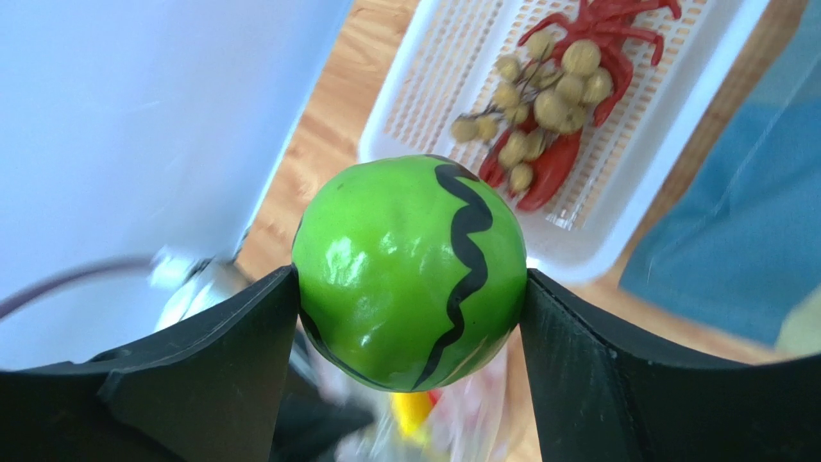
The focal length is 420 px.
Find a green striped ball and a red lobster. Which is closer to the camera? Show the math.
Green striped ball: pixel (410, 269), depth ≈ 10.9 cm
Red lobster: pixel (617, 76), depth ≈ 37.5 cm
Depths: 10.9 < 37.5
Answer: green striped ball
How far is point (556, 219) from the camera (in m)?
0.42
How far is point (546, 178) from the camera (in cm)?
38.5
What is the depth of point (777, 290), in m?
0.26
